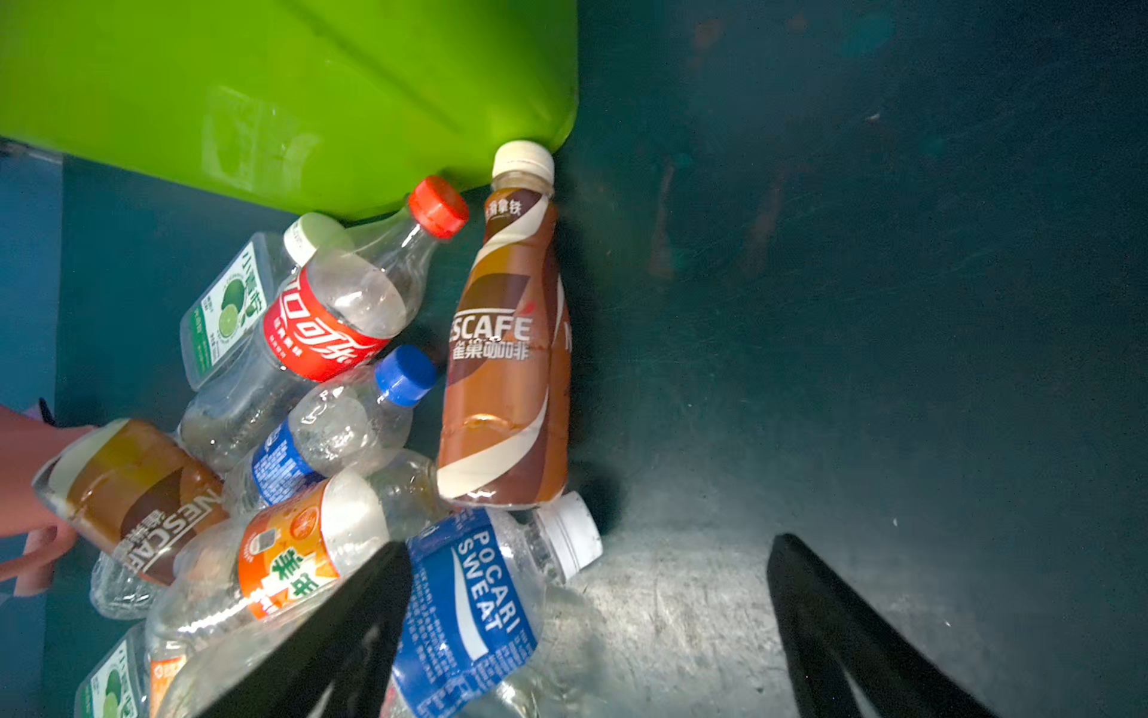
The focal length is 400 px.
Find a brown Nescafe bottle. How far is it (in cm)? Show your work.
Pixel: (509, 373)
Edge pixels: (497, 507), (537, 142)
Size in the image = √((537 − 497)² + (507 − 142)²) = 367 px
Actual size ≈ 16.4 cm
Distance from the camera = focal length × actual size / size in the image = 400 × 16.4 / 367 = 17.9 cm
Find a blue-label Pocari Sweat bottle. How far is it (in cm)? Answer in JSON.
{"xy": [473, 597], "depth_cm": 15.0}
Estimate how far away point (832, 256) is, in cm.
17.0
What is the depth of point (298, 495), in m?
0.21
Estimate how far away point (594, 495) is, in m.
0.21
